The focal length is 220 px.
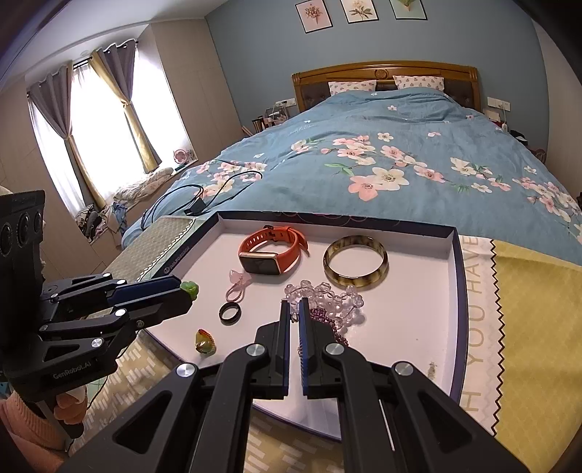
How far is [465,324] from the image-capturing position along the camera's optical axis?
0.107m

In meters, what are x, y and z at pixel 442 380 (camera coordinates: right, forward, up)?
(0.102, 0.107, -0.087)

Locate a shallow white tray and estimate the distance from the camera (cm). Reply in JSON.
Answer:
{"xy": [418, 327], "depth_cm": 14.3}

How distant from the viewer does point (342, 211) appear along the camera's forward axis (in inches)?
16.18

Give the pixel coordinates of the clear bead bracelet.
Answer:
[327,294]

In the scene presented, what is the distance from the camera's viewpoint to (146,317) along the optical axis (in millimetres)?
108

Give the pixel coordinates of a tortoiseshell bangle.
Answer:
(356,261)

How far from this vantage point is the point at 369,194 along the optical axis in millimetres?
405

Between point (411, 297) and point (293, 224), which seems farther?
point (293, 224)

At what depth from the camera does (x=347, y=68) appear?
58.69 inches

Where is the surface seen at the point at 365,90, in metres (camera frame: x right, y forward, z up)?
(0.615, 1.439, 1.353)

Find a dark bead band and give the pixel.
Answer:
(324, 318)

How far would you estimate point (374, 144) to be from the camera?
0.618 m

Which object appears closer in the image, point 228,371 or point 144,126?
point 228,371

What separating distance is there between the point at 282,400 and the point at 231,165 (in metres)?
1.000

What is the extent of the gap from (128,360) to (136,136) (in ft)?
8.406

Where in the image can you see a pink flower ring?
[238, 280]

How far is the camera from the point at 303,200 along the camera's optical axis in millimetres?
456

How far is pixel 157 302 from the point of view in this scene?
0.120 metres

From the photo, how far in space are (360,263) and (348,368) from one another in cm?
14.7

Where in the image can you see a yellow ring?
(204, 342)

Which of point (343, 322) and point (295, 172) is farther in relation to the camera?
point (295, 172)
